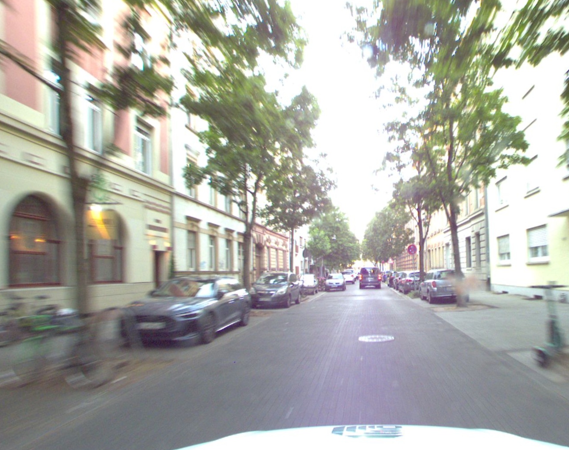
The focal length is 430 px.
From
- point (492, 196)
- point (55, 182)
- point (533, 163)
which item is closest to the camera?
point (55, 182)

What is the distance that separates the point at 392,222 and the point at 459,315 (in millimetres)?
36557

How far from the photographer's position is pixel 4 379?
22.1 feet

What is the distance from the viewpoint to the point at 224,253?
2558cm

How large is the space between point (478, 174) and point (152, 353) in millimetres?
13732

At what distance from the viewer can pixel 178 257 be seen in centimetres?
1969

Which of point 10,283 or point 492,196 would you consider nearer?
point 10,283

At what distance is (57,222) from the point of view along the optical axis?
13092mm

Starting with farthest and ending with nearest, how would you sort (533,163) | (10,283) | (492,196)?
(492,196) → (533,163) → (10,283)

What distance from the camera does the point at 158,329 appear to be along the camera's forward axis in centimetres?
921

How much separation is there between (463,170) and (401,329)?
29.5 ft

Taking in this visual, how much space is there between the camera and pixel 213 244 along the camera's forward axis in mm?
24450

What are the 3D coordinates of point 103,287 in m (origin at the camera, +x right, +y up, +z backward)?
(-5.35, -1.97, -14.31)

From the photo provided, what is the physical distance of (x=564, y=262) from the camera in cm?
1329

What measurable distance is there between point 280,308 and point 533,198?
1133 centimetres

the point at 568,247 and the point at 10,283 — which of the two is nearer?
the point at 10,283

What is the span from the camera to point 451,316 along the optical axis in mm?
12124

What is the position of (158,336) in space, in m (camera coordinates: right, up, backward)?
(-2.45, -2.25, -9.19)

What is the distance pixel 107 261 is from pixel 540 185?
55.2ft

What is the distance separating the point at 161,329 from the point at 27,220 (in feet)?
16.8

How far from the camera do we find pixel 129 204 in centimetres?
1611

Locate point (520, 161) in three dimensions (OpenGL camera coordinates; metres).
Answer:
(8.32, 2.24, -14.13)

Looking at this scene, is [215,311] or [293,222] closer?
[215,311]
